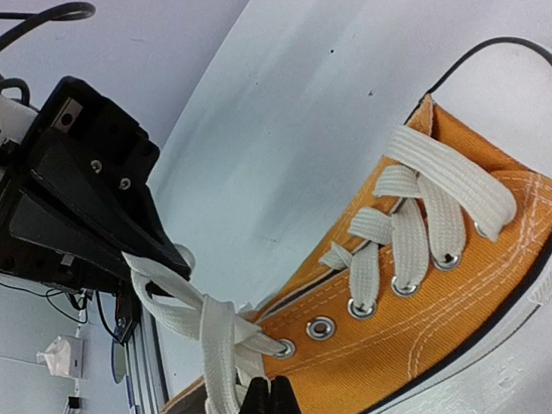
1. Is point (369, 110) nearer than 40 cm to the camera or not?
Yes.
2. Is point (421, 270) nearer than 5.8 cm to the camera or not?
No.
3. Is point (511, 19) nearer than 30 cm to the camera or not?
Yes.
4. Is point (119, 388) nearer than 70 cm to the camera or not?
Yes.
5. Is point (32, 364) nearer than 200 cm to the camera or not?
Yes.
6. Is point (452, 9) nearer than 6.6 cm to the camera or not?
No.
